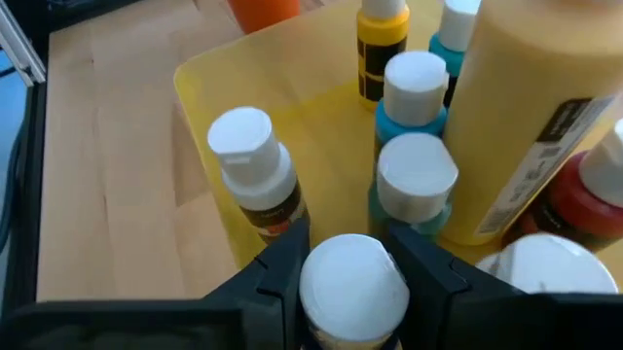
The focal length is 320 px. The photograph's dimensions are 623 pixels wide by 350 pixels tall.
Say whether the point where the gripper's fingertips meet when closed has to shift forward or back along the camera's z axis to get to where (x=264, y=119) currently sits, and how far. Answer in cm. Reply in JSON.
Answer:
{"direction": "forward", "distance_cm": 2.4}

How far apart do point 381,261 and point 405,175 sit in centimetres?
3.9

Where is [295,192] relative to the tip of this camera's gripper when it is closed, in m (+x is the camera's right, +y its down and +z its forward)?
(-0.022, -0.010, 0.052)

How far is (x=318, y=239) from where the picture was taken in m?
0.206

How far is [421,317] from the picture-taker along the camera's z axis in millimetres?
70

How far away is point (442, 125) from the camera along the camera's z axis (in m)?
0.139

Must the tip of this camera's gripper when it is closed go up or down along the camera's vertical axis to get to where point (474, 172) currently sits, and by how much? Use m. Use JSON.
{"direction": "up", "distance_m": 0.019}

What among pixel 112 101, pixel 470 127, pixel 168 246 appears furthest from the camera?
pixel 112 101

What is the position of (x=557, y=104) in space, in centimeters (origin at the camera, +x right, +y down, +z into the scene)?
(7.0, -2.1, 9.1)

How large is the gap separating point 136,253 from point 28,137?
205mm

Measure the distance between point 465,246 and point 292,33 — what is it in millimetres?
185

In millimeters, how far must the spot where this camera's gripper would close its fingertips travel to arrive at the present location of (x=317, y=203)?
113

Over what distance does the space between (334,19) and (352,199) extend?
0.135 metres

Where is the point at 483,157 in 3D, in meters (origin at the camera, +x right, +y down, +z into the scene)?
(0.063, -0.007, 0.120)

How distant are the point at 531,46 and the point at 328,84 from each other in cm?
20.6

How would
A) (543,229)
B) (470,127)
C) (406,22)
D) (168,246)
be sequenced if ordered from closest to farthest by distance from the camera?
(470,127)
(543,229)
(406,22)
(168,246)

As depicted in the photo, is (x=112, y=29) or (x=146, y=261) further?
(x=112, y=29)

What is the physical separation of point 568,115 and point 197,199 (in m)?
0.224

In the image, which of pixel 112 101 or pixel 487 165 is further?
pixel 112 101

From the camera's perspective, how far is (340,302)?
0.237 feet

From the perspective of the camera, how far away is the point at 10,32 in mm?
354

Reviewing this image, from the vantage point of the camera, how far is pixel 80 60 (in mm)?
377

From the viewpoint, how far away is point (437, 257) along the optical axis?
74mm

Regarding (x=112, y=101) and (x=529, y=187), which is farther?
(x=112, y=101)

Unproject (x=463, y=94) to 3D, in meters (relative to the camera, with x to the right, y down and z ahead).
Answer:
(0.053, -0.029, 0.113)

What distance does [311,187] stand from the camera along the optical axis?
0.753 ft

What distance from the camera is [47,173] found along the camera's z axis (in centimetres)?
27.9
